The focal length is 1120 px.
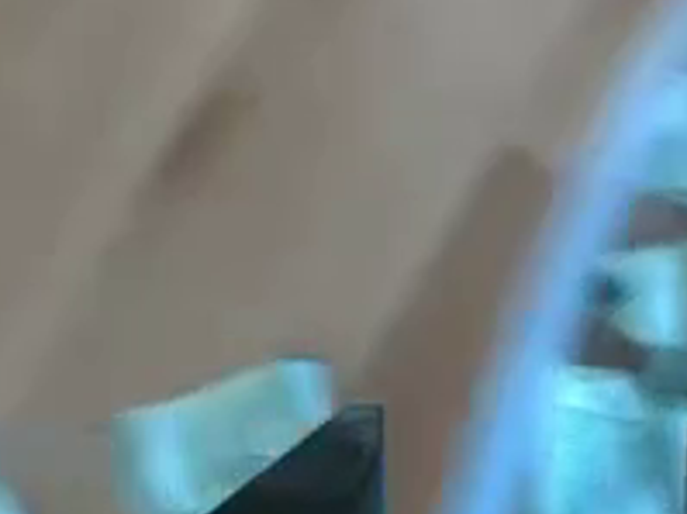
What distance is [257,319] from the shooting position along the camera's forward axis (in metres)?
0.17

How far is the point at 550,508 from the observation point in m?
0.17

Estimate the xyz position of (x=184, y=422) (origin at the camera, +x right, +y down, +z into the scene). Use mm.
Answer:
(-23, 25, 170)

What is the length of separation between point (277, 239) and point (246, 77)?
0.081 feet

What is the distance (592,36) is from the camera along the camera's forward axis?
0.574 feet

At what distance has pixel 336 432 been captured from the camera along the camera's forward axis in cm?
10.2

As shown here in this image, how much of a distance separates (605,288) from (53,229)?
0.278ft

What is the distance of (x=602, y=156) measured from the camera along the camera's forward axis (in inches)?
6.93

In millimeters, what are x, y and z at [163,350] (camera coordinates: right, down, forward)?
(-27, 14, 172)

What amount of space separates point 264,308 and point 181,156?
0.03 metres

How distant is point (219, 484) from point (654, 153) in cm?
8.6

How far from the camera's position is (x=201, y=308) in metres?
0.17

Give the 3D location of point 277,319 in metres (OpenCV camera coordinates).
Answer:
(-0.010, 0.010, 0.173)

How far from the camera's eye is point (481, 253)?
17.5 cm

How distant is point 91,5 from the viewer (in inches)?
6.59

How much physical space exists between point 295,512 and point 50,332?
0.10 meters

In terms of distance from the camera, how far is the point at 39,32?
16.7cm
